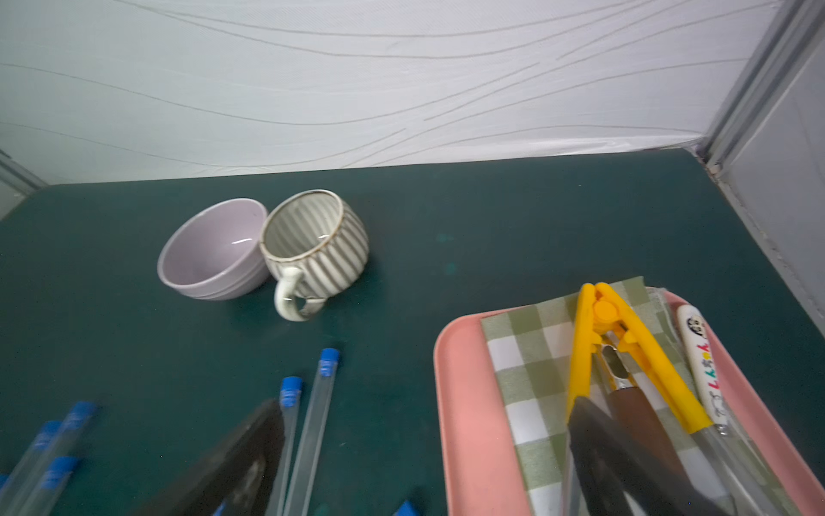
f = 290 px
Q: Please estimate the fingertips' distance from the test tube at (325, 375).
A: around 206mm
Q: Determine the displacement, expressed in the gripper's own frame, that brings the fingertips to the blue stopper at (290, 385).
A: 121mm to the left / 133mm down / 122mm forward
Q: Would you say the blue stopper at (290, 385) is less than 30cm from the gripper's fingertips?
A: yes
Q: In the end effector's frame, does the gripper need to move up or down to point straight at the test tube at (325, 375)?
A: down
